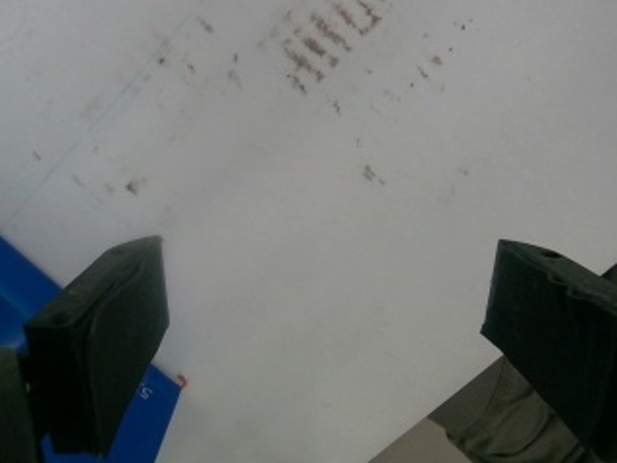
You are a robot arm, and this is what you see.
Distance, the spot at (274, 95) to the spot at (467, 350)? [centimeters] 21.4
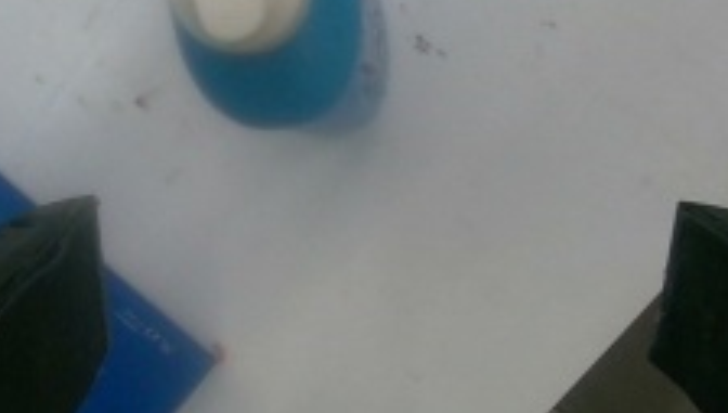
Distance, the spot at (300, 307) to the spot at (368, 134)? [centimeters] 9.4
